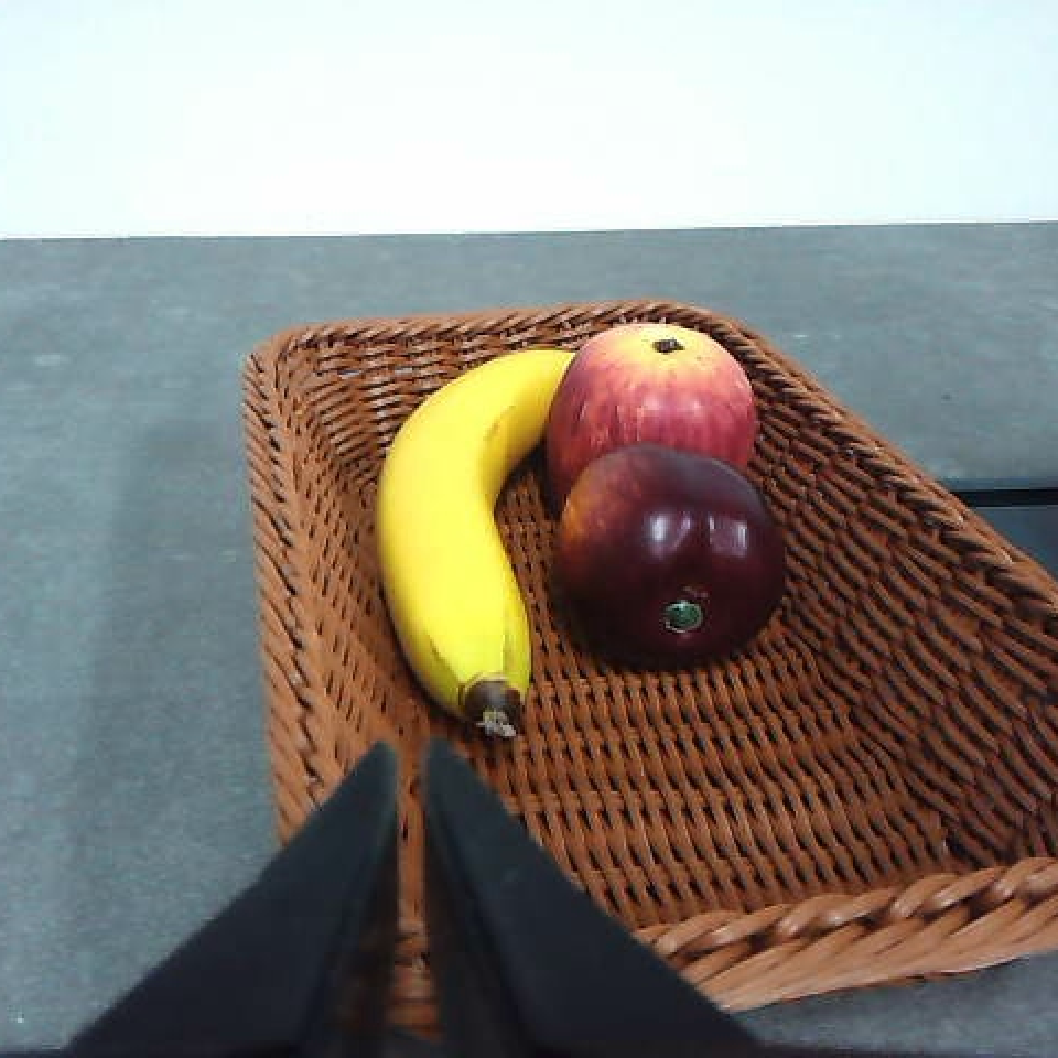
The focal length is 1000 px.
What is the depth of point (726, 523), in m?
0.272
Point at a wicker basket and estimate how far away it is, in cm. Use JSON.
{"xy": [851, 803], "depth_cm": 25.5}
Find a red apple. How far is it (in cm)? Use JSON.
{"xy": [662, 384], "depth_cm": 31.8}
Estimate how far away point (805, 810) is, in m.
0.254
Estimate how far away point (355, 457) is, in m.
0.385
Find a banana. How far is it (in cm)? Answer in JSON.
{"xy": [455, 605], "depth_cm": 26.5}
